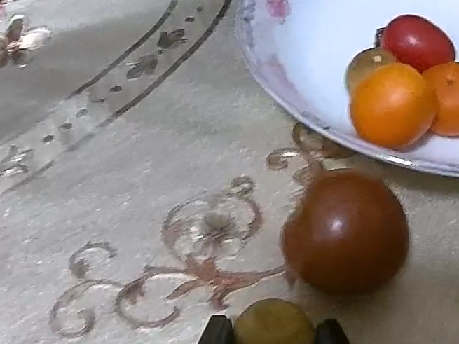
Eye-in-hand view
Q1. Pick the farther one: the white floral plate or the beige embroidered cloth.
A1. the white floral plate

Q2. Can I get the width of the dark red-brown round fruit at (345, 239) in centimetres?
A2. 3.8 centimetres

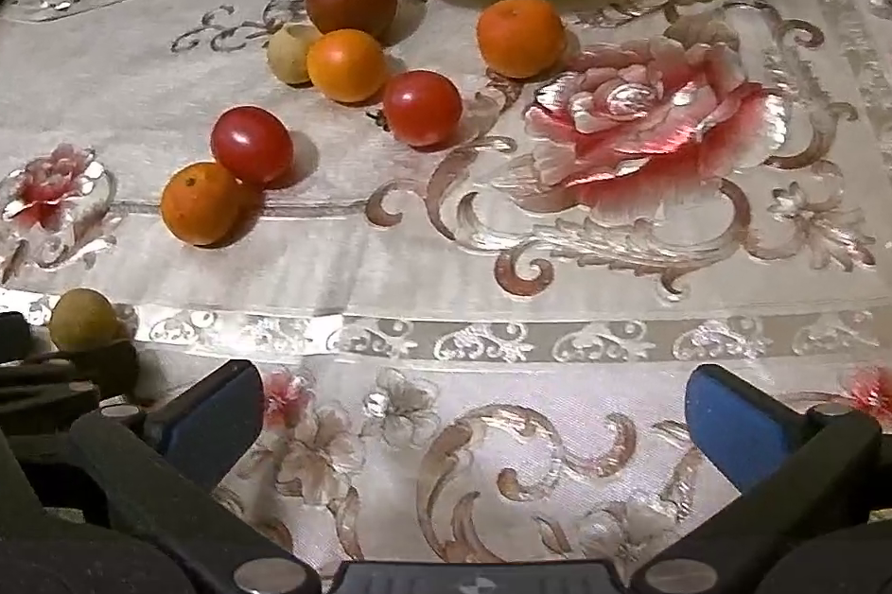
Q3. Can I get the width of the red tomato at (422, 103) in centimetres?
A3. 2.9 centimetres

